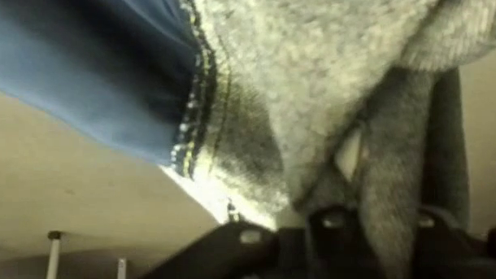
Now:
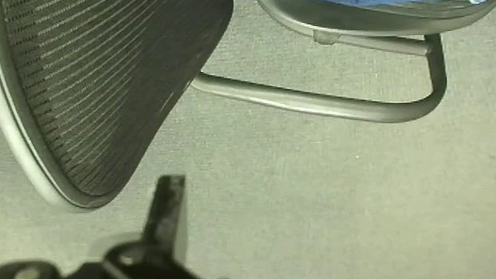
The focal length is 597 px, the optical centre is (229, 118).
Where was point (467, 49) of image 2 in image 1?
out of view
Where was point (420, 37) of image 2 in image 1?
out of view
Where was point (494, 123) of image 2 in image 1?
out of view
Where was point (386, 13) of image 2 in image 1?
out of view
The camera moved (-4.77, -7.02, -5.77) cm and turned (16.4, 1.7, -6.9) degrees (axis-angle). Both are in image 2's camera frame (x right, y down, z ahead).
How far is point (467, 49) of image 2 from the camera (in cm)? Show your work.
Match in image 1: out of view, so can't triangulate
Estimated depth ≈ 151.6 cm
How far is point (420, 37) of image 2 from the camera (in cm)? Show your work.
Match in image 1: out of view, so can't triangulate
Estimated depth ≈ 96.3 cm
